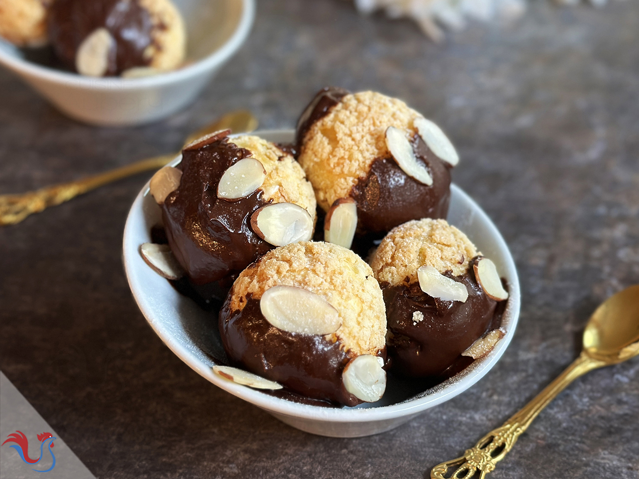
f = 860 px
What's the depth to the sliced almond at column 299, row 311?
Maybe 9.0 in.
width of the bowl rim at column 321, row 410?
Best guess: 3.8 in.
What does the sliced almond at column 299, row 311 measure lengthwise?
Best guess, 0.9 in.
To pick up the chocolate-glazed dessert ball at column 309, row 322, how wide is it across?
About 1.8 in.
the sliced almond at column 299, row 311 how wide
The sliced almond at column 299, row 311: about 0.5 in.
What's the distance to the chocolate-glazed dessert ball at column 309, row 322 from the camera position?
Its depth is about 8.9 in.
